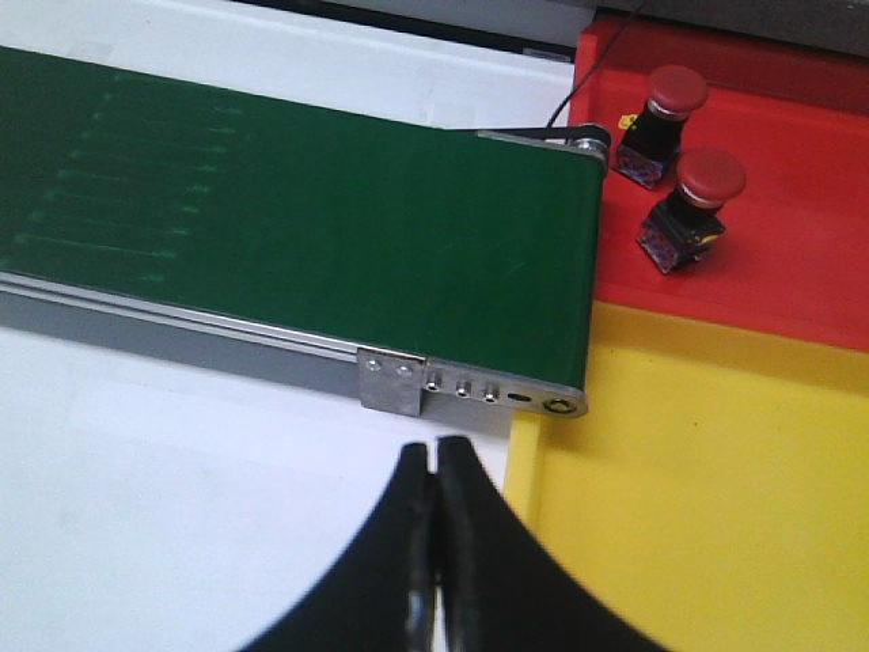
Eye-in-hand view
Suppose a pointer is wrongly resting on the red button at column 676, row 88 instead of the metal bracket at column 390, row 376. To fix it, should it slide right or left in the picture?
Left

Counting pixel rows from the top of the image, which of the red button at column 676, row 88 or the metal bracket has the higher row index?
The metal bracket

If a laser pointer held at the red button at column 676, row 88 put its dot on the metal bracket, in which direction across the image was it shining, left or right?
Left

